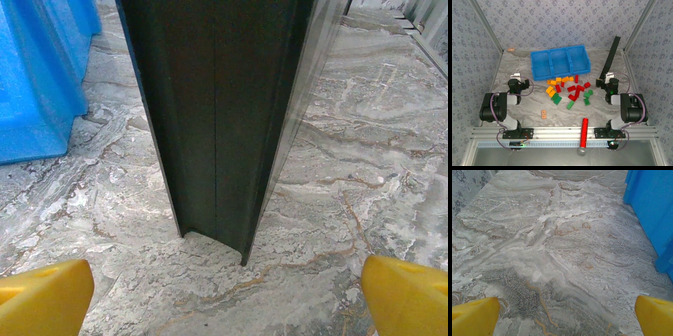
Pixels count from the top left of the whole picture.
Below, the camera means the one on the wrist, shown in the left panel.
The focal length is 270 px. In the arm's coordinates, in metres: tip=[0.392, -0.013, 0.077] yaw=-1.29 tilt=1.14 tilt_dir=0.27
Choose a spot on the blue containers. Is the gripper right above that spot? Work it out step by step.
Blue containers: pixel (41, 77)
Going straight down, the gripper lands at: (226, 312)
Gap right in the image ≈ -0.107 m
Gap up in the image ≈ 0.110 m
Image right, in the arm's axes = (cos(yaw), sin(yaw)) = (cos(-1.29), sin(-1.29)) = (0.277, -0.961)
Image up, in the arm's axes = (-sin(yaw), cos(yaw)) = (0.961, 0.277)
Move = gap right × image right + gap up × image up = -0.107 × (0.277, -0.961) + 0.110 × (0.961, 0.277) = (0.076, 0.133) m
Goal = tip + move = (0.392, -0.013) + (0.076, 0.133) = (0.468, 0.120) m
Distance to move = √(0.076² + 0.133²) = 0.153 m
Lined up (within 0.02 m)? 0.153 ≥ 0.02, so no
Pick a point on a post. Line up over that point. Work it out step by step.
Post: pixel (217, 119)
Going straight down, the gripper lands at: (226, 312)
Gap right in the image ≈ -0.003 m
Gap up in the image ≈ 0.030 m
Image right, in the arm's axes = (cos(yaw), sin(yaw)) = (cos(-1.29), sin(-1.29)) = (0.277, -0.961)
Image up, in the arm's axes = (-sin(yaw), cos(yaw)) = (0.961, 0.277)
Move = gap right × image right + gap up × image up = -0.003 × (0.277, -0.961) + 0.030 × (0.961, 0.277) = (0.028, 0.011) m
Goal = tip + move = (0.392, -0.013) + (0.028, 0.011) = (0.420, -0.002) m
Distance to move = √(0.028² + 0.011²) = 0.030 m
Lined up before moving (within 0.02 m)? 0.030 ≥ 0.02, so no
